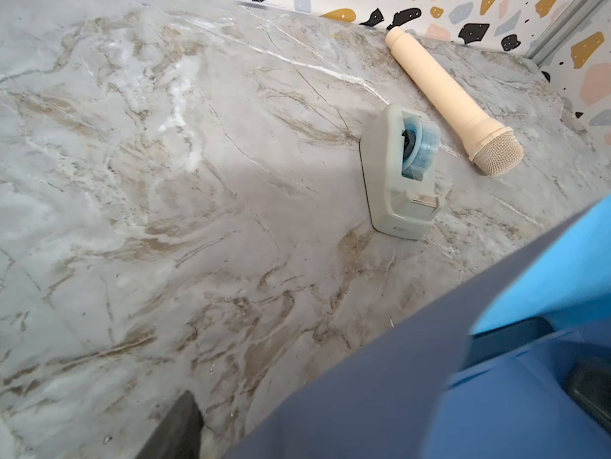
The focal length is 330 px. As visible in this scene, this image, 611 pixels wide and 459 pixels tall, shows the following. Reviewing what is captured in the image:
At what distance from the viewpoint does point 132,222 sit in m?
0.231

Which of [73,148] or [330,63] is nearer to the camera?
[73,148]

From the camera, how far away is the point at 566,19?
2.066 ft

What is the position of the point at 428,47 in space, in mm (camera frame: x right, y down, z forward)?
(189, -266, 532)

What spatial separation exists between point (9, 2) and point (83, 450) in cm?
36.3

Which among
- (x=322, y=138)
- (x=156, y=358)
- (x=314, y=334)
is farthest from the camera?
(x=322, y=138)

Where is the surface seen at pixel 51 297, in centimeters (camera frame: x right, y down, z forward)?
(-15.7, 3.9, 19.1)

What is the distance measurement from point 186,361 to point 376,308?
14.9 cm

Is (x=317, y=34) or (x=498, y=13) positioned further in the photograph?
(x=498, y=13)

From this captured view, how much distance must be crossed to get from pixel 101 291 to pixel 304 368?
5.63 inches

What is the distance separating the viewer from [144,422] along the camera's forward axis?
0.596 feet

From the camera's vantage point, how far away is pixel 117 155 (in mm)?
251

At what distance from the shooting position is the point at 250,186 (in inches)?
11.18

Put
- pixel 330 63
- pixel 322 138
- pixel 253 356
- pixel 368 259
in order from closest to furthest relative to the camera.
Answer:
pixel 253 356, pixel 368 259, pixel 322 138, pixel 330 63

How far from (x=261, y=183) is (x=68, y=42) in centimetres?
21.9

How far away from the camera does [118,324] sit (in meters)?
0.199

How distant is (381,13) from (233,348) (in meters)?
0.527

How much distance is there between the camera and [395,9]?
530mm

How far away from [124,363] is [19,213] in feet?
0.393

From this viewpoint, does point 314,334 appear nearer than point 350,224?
Yes

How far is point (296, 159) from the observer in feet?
1.046

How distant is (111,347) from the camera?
192mm

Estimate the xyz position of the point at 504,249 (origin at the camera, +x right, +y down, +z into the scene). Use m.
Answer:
(0.204, 0.020, 0.363)
